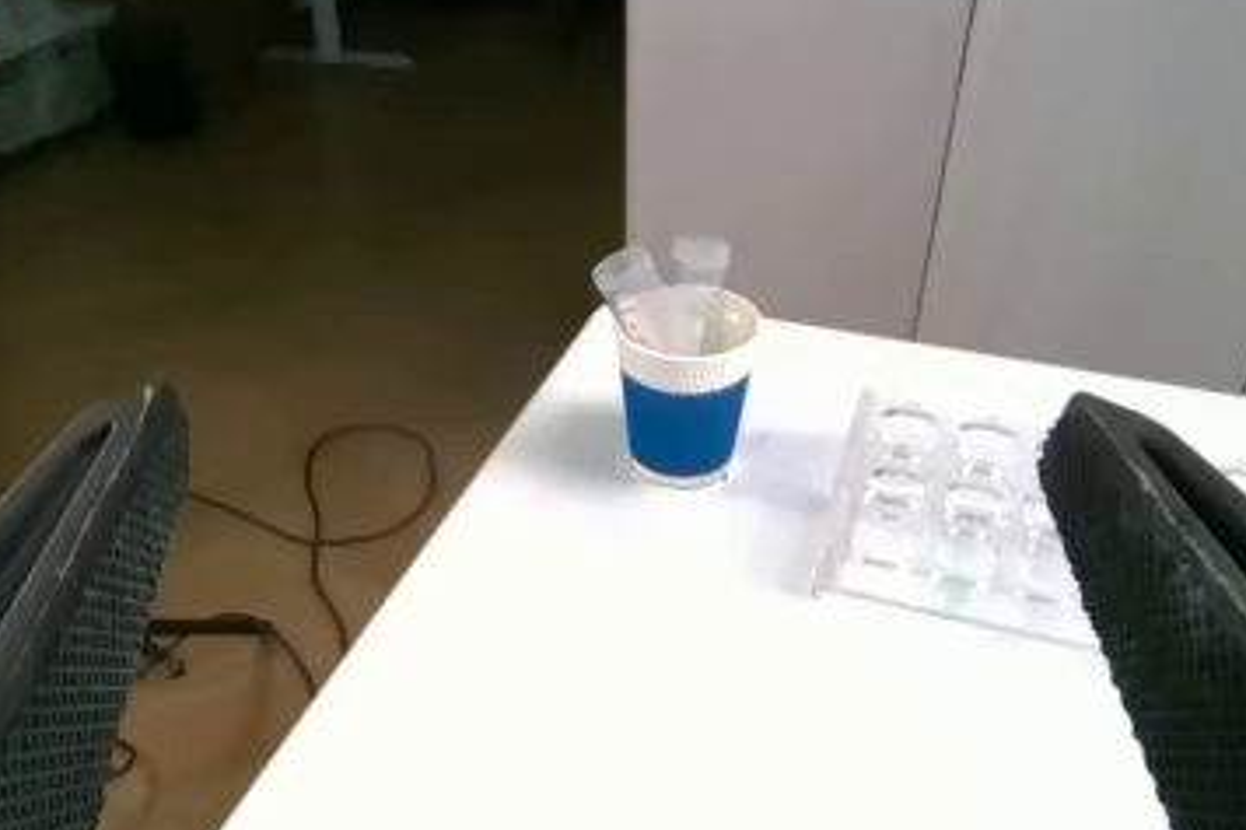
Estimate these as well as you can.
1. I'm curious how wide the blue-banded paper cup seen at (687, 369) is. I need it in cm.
The blue-banded paper cup seen at (687, 369): about 6.3cm.
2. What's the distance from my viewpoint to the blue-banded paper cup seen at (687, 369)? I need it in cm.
Estimated at 57.5cm.
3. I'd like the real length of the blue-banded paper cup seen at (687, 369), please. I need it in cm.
It's about 10.6cm long.
